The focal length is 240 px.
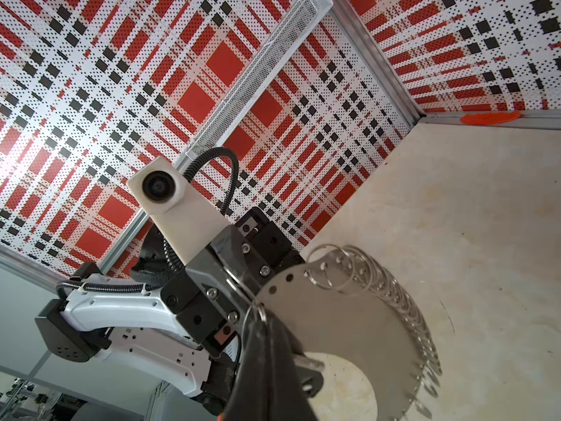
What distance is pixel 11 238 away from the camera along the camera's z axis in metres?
0.60

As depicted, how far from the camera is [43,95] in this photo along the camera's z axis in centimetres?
51.9

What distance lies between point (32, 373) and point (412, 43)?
1.48 meters

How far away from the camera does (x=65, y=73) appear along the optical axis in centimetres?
51.6

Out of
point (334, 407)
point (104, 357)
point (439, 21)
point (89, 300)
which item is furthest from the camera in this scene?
point (439, 21)

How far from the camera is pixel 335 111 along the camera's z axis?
69.1 centimetres

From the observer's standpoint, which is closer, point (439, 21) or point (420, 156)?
point (439, 21)

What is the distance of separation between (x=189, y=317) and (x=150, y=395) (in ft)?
3.52

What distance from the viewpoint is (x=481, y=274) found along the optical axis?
371mm

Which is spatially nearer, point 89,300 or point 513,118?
point 89,300

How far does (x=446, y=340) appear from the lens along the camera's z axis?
355mm

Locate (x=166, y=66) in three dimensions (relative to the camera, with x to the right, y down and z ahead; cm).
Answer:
(-28.2, -33.2, 55.8)

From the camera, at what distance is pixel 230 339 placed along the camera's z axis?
0.621 ft

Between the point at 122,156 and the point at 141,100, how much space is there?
0.15 metres

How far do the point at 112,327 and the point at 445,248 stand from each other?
1.890ft

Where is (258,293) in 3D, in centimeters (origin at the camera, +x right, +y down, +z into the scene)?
(-1.0, 3.6, 11.0)

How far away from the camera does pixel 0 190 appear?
1.836 feet
